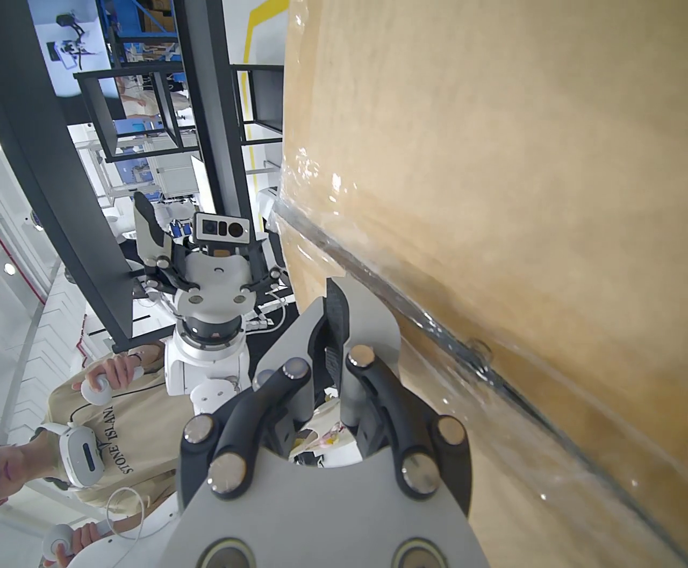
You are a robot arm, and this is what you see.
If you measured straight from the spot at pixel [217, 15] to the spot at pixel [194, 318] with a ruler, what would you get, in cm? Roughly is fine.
49

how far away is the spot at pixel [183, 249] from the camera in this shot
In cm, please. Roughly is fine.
23

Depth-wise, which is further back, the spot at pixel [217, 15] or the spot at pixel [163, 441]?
spot at pixel [163, 441]

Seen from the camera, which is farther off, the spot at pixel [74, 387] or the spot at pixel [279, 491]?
spot at pixel [74, 387]

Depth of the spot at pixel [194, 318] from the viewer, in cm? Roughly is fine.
25

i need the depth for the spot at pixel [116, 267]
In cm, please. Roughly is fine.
63

